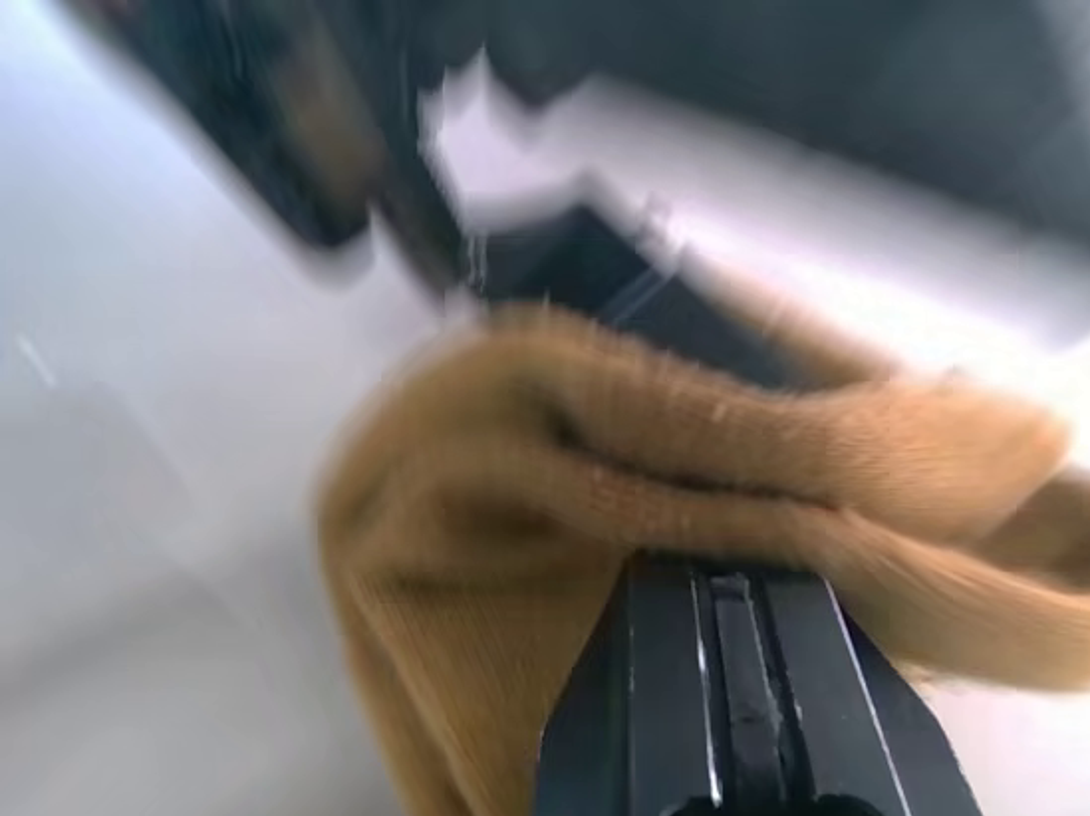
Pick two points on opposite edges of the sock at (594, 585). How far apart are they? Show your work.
Physical size: about 8.5 cm
Edge pixels: (358, 688), (1023, 400)
Size in pixels = sqrt((1023 - 358)^2 + (688 - 400)^2) = 725 px
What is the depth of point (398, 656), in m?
0.09
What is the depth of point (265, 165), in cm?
10.0
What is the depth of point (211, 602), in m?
0.13
